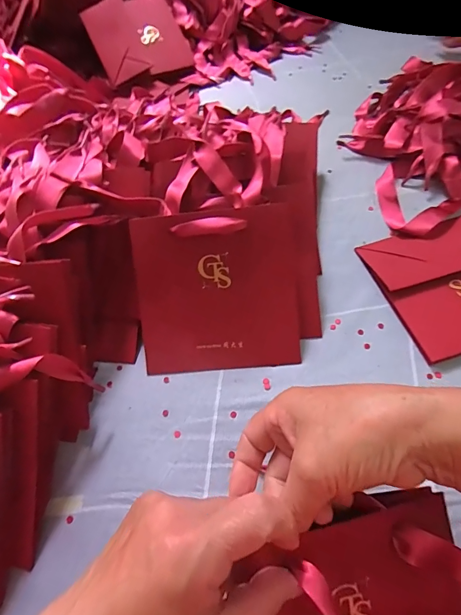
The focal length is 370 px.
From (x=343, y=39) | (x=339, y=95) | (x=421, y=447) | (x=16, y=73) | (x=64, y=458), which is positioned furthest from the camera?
(x=343, y=39)

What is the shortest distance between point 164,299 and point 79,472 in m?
0.15

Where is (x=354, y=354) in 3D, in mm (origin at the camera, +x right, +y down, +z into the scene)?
(110, 41, 330)

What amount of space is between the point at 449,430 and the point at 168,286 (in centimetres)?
22.9

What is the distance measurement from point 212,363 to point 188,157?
19.0 centimetres

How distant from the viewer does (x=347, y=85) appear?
57.2cm

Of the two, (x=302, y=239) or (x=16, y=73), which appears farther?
(x=16, y=73)

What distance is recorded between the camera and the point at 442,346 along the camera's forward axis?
31.9cm

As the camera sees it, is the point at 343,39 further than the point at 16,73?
Yes

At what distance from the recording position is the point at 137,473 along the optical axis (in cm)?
29.7

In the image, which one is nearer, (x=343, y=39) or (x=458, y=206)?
(x=458, y=206)

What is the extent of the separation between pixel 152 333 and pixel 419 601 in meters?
0.26

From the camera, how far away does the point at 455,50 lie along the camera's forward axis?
57.1 cm

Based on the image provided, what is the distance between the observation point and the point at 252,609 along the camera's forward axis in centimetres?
17.7

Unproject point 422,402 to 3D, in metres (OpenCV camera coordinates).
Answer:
(0.094, 0.047, 0.185)

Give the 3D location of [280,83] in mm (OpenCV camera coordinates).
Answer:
(80, -358, 594)

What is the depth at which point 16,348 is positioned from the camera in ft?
0.86

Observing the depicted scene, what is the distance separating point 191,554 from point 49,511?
183mm

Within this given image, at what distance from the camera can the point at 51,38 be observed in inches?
26.59

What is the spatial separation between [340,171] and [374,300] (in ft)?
0.63

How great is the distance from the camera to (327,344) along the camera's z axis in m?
0.34

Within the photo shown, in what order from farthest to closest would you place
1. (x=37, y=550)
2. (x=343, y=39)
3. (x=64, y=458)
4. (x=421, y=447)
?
(x=343, y=39) > (x=64, y=458) > (x=37, y=550) > (x=421, y=447)

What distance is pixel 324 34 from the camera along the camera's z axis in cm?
66.2
